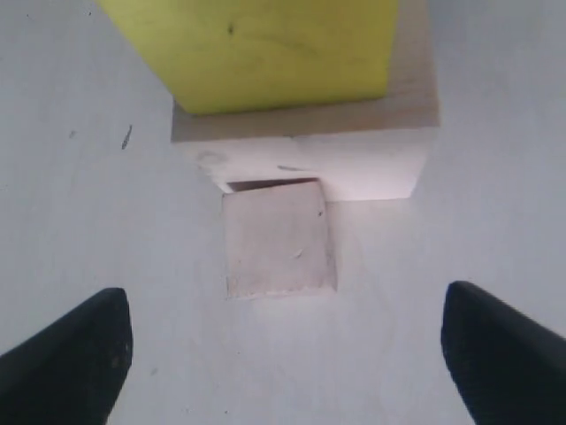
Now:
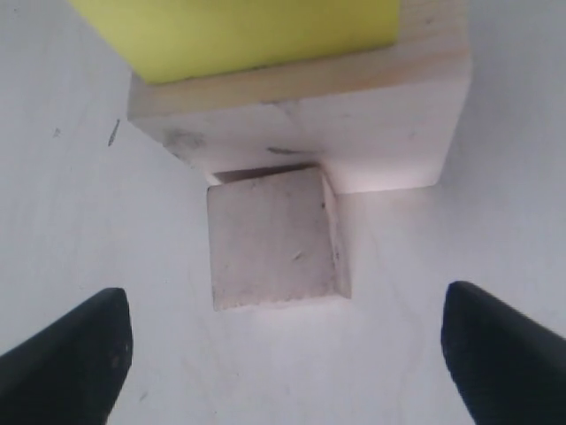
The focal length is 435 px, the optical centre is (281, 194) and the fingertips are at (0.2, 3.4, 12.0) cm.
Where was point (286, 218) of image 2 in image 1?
[290, 223]
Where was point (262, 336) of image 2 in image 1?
[260, 322]
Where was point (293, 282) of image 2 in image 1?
[294, 276]
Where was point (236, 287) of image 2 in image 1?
[247, 279]
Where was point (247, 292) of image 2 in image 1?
[256, 283]
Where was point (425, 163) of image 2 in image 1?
[402, 181]
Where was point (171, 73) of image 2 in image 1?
[209, 108]
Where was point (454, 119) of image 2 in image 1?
[426, 152]
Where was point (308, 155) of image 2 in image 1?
[309, 172]
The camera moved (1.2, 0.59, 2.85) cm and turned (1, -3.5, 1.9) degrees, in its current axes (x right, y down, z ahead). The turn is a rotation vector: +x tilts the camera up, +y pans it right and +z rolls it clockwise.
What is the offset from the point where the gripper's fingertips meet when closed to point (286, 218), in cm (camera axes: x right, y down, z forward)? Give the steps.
Match in image 1: (290, 223)
Lens distortion: small
Corrected for the turn = (290, 223) rotated by (-1, 3.5, -1.9) degrees = (318, 230)
Disparity in x = 318 - 286 = 32 px
Pixels from centre = 318 - 281 = 37 px
Depth = (focal length × move right - pixels from centre × move ahead) / disparity = (435 × 1.2 - 37 × 2.85) / 32 = (522 - 105.45) / 32 = 416.55 / 32 = 13.0 cm
Right of the camera = (x - centre x) × depth / focal length = (286 - 281) × 13.0 / 435 = 0.1 cm
Down from the camera = (y - centre y) × depth / focal length = (218 - 194) × 13.0 / 435 = 0.7 cm
Offset = (right, down, depth) - fingertips = (0.1, 0.7, 13.0) - (0.2, 3.4, 12.0) = (-0.1, -2.7, 1.0) cm
Between the fingers? no
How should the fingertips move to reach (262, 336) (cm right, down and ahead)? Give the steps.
Match in image 1: (260, 322)
Lens distortion: small
Corrected for the turn = (260, 322) rotated by (-1, 3.5, -1.9) degrees = (291, 330)
Disparity in x = 291 - 262 = 29 px
Pixels from centre = 291 - 281 = 10 px
Depth = (focal length × move right - pixels from centre × move ahead) / disparity = (435 × 1.2 - 10 × 2.85) / 29 = (522 - 28.5) / 29 = 493.5 / 29 = 17.0 cm
Right of the camera = (x - centre x) × depth / focal length = (262 - 281) × 17.0 / 435 = -0.7 cm
Down from the camera = (y - centre y) × depth / focal length = (336 - 194) × 17.0 / 435 = 5.5 cm
Offset = (right, down, depth) - fingertips = (-0.7, 5.5, 17.0) - (0.2, 3.4, 12.0) = (-0.9, 2.1, 5.0) cm
Between the fingers? no
